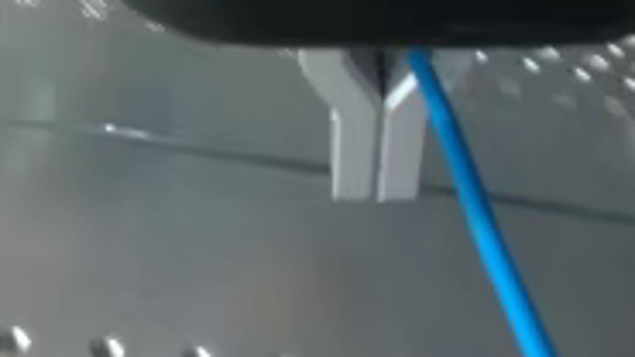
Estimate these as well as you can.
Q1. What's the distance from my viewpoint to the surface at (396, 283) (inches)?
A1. 10.6 inches.

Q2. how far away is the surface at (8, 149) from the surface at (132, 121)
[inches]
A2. 1.4 inches.

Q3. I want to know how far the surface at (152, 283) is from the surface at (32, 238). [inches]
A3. 1.2 inches.

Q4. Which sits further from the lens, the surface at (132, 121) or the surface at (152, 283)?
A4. The surface at (132, 121).

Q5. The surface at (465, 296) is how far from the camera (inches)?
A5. 10.8 inches.

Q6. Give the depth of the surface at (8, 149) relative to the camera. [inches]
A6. 10.3 inches.

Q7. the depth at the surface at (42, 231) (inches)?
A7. 9.7 inches.

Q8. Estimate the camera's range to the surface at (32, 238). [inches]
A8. 9.6 inches.

